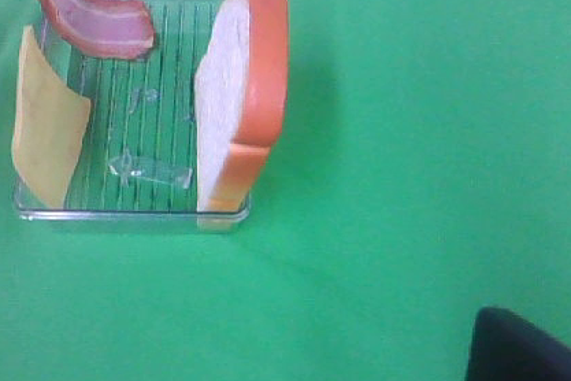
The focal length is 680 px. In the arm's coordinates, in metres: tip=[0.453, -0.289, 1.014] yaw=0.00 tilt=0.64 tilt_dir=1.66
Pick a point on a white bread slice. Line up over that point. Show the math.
White bread slice: pixel (241, 81)
Where the gripper would land: (248, 363)
Offset right in the image ≈ -0.001 m
Offset up in the image ≈ 0.125 m
Image right, in the arm's axes = (cos(yaw), sin(yaw)) = (cos(0.00), sin(0.00)) = (1.000, 0.000)
Image up, in the arm's axes = (-sin(yaw), cos(yaw)) = (0.000, 1.000)
Move = offset right * image right + offset up * image up = -0.001 * (1.000, 0.000) + 0.125 * (0.000, 1.000) = (-0.001, 0.125) m
Target = tip + move = (0.453, -0.289) + (-0.001, 0.125) = (0.452, -0.164) m
Length of the move = sqrt((-0.001)^2 + 0.125^2) = 0.125 m
Lined up before the move (within 0.02 m)? 0.125 >= 0.02, so no
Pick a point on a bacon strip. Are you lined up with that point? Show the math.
Bacon strip: pixel (104, 26)
Where the gripper would land: (248, 363)
Offset right in the image ≈ -0.097 m
Offset up in the image ≈ 0.224 m
Image right, in the arm's axes = (cos(yaw), sin(yaw)) = (cos(0.00), sin(0.00)) = (1.000, 0.000)
Image up, in the arm's axes = (-sin(yaw), cos(yaw)) = (0.000, 1.000)
Move = offset right * image right + offset up * image up = -0.097 * (1.000, 0.000) + 0.224 * (0.000, 1.000) = (-0.097, 0.224) m
Target = tip + move = (0.453, -0.289) + (-0.097, 0.224) = (0.356, -0.065) m
Length of the move = sqrt((-0.097)^2 + 0.224^2) = 0.244 m
Lined up (within 0.02 m)? 0.244 >= 0.02, so no
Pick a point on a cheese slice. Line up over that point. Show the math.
Cheese slice: pixel (52, 115)
Where the gripper would land: (248, 363)
Offset right in the image ≈ -0.118 m
Offset up in the image ≈ 0.146 m
Image right, in the arm's axes = (cos(yaw), sin(yaw)) = (cos(0.00), sin(0.00)) = (1.000, 0.000)
Image up, in the arm's axes = (-sin(yaw), cos(yaw)) = (0.000, 1.000)
Move = offset right * image right + offset up * image up = -0.118 * (1.000, 0.000) + 0.146 * (0.000, 1.000) = (-0.118, 0.146) m
Target = tip + move = (0.453, -0.289) + (-0.118, 0.146) = (0.335, -0.143) m
Length of the move = sqrt((-0.118)^2 + 0.146^2) = 0.188 m
Lined up before the move (within 0.02 m)? 0.188 >= 0.02, so no
